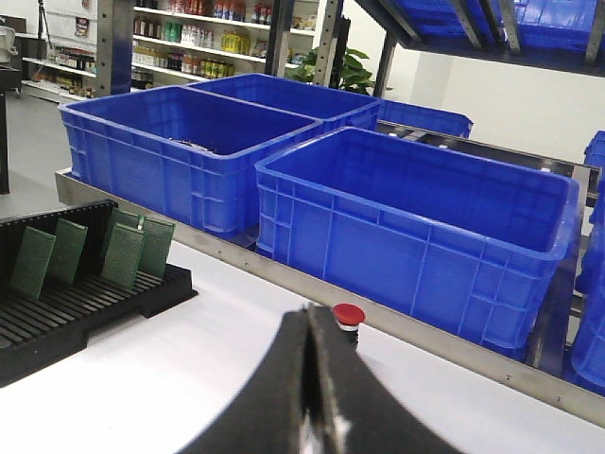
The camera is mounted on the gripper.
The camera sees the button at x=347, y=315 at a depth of 54 centimetres.
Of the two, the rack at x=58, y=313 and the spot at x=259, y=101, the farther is the spot at x=259, y=101.
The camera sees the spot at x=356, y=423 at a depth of 7 centimetres.
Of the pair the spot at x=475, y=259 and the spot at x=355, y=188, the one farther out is the spot at x=355, y=188.
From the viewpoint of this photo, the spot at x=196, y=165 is 76 centimetres away.
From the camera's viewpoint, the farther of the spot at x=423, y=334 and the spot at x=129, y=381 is the spot at x=423, y=334.
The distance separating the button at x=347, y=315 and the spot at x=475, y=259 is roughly 17 centimetres.
